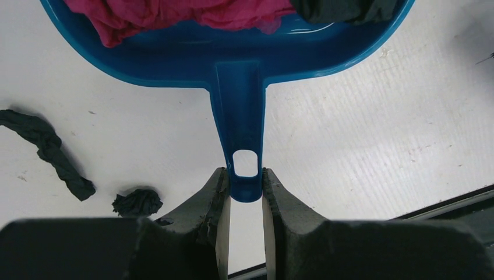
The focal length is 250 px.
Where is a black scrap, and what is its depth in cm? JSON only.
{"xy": [137, 203], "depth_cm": 27.7}
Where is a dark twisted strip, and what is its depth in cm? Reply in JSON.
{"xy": [47, 151], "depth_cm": 24.8}
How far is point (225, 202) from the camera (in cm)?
11.5
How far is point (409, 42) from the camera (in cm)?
20.5
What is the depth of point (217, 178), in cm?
12.1
